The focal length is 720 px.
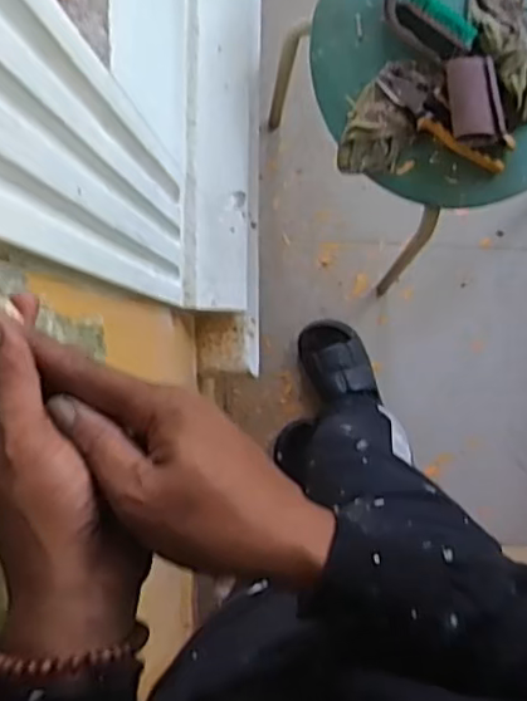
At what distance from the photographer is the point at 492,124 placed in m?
0.877

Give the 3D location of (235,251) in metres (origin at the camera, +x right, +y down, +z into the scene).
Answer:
(-0.026, -0.131, 1.020)

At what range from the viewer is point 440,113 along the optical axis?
90.3 centimetres

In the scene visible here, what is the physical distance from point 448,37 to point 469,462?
77.2 cm

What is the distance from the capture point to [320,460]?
2.770 feet

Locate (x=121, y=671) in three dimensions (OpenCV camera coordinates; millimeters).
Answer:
(-64, 155, 363)

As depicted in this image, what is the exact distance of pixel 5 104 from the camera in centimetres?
44.5

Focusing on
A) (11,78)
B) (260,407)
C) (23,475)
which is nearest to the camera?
(23,475)

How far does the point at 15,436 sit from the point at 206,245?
637mm

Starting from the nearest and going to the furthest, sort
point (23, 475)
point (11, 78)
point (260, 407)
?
point (23, 475) → point (11, 78) → point (260, 407)

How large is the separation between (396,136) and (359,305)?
48.0 centimetres

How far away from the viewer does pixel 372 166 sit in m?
0.952

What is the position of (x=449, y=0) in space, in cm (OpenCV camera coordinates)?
(24.6, -45.2, 93.0)

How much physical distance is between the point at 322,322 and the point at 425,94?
0.521m

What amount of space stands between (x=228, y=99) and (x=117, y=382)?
720mm

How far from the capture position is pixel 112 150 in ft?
2.085

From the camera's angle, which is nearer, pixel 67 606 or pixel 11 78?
pixel 67 606

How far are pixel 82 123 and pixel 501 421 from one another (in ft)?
3.336

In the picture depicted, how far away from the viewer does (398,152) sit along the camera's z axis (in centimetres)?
93.6

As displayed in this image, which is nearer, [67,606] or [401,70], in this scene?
[67,606]

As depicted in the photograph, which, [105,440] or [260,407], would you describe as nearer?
[105,440]

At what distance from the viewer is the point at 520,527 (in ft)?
4.340

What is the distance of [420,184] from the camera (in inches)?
37.16
